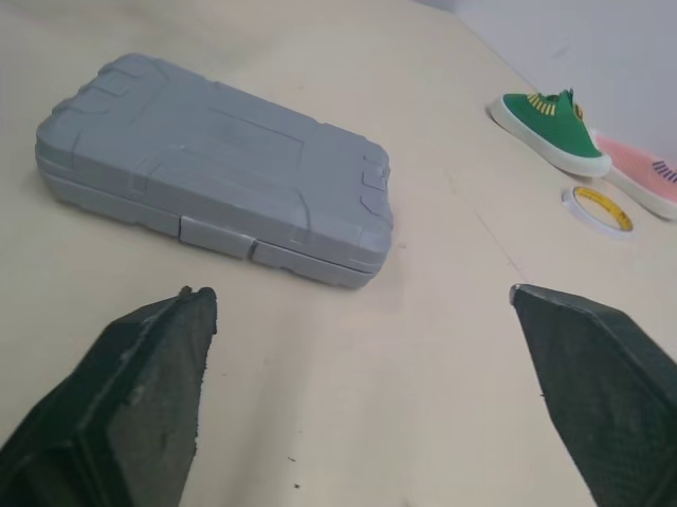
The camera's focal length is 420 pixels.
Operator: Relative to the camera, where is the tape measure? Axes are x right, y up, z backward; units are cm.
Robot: [26.3, 6.3, -46.4]
